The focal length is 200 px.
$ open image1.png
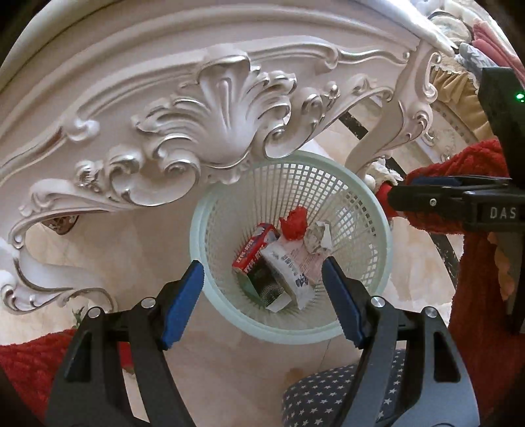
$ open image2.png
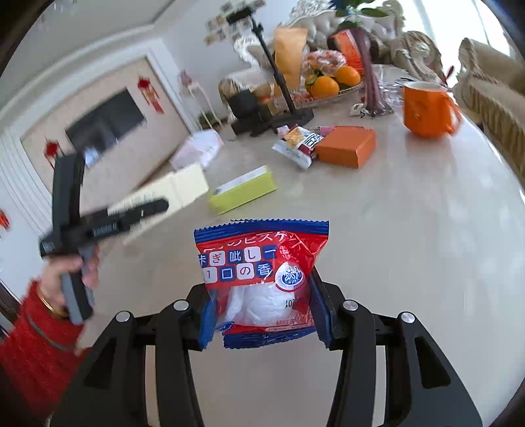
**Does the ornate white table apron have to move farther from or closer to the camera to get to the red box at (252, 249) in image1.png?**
farther

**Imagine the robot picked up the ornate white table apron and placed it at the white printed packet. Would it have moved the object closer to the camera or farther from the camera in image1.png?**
farther

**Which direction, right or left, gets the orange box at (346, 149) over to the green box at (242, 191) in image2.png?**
left

